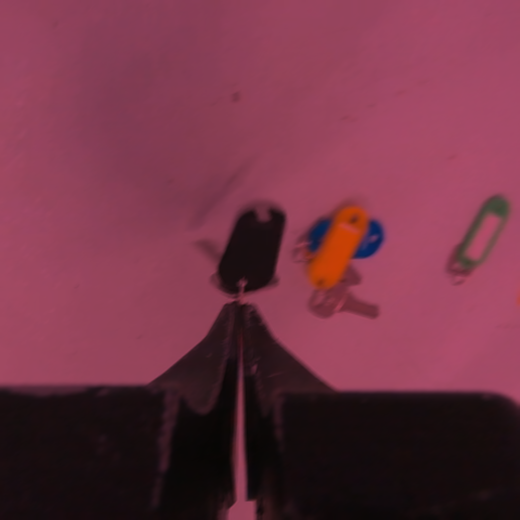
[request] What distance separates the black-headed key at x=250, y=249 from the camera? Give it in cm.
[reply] The camera is 21.5 cm from the black-headed key at x=250, y=249.
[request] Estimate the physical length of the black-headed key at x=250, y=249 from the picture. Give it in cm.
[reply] I make the black-headed key at x=250, y=249 about 4.6 cm.
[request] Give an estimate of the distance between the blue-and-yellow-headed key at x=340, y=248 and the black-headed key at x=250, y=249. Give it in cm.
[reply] 4.9 cm
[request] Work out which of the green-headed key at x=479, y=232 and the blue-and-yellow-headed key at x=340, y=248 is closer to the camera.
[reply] The blue-and-yellow-headed key.
